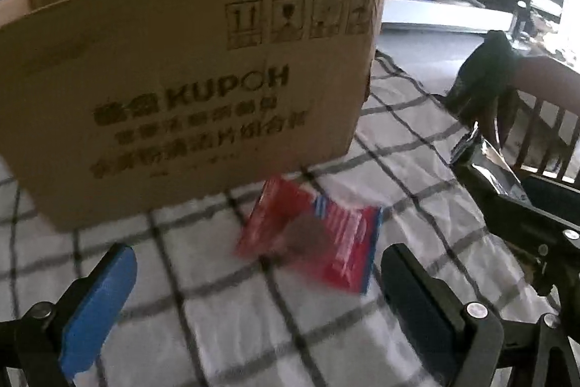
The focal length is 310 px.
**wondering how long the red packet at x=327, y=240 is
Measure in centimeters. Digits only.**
7.8

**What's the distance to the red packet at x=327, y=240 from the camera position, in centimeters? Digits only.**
16.8

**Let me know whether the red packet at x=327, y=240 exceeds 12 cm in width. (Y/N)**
N

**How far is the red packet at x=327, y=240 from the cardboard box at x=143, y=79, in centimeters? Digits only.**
12.8

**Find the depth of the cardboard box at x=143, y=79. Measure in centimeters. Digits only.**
13.2

